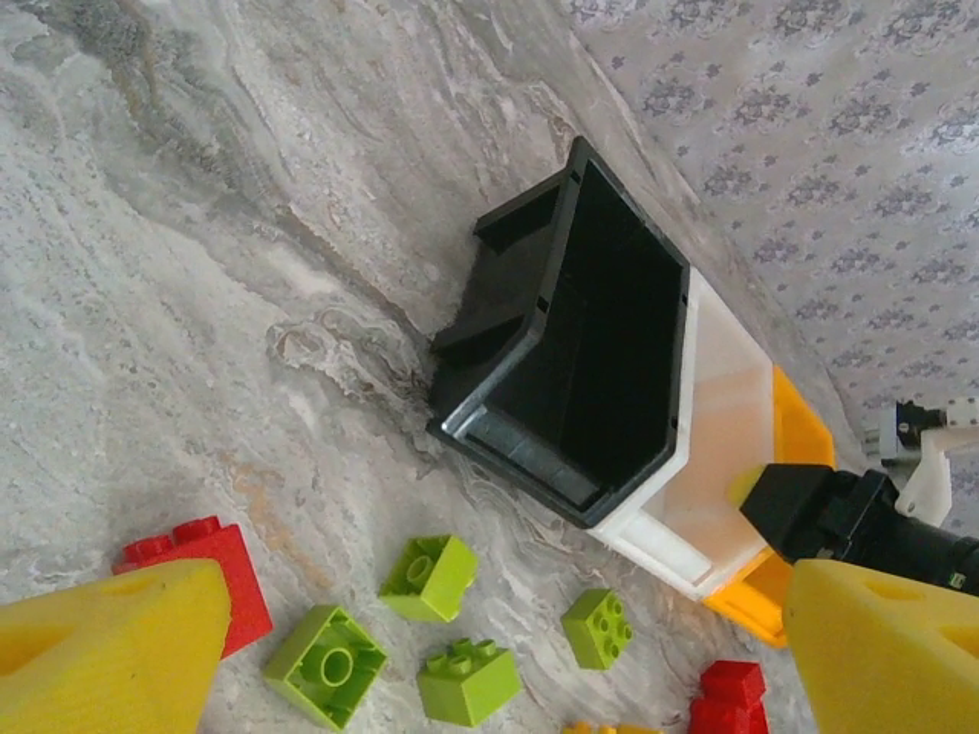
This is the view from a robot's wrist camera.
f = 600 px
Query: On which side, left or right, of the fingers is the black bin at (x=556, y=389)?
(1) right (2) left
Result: (1)
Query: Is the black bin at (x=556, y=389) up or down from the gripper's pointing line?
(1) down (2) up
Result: (1)
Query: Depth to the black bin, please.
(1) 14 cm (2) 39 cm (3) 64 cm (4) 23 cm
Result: (2)
